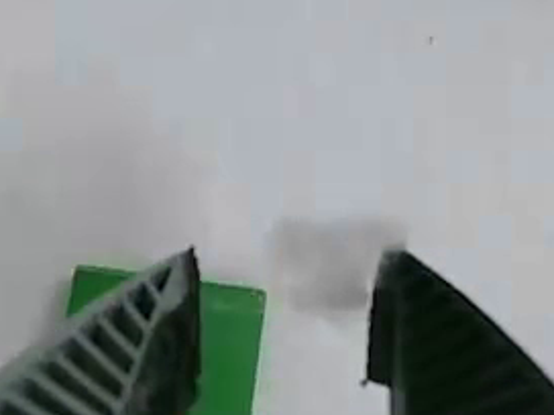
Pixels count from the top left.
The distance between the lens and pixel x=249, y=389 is 17.0 cm.
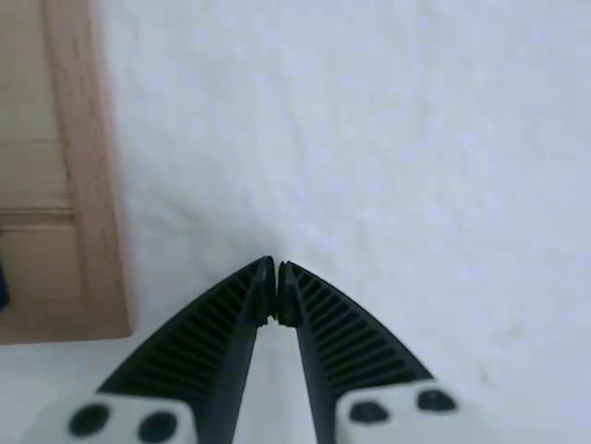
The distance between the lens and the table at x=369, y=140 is 12.0 cm.
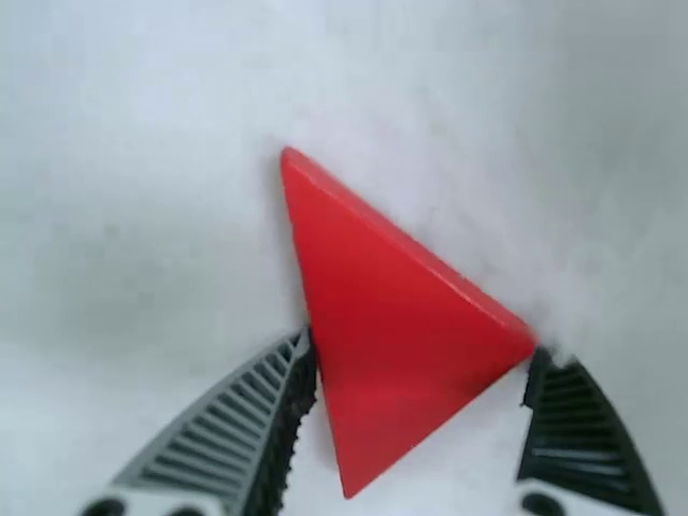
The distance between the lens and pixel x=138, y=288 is 11.4 cm.
